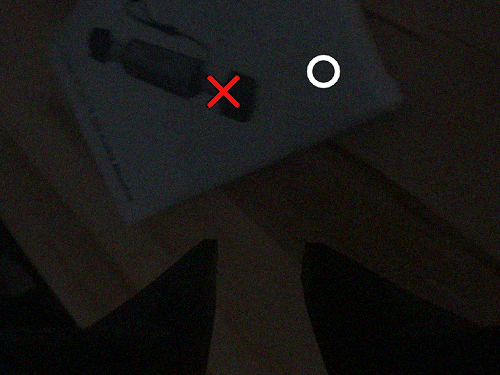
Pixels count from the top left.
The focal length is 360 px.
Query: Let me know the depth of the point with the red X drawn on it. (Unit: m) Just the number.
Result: 0.116
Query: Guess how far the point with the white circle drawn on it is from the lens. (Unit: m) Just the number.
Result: 0.097
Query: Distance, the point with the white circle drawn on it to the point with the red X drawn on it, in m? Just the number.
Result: 0.034
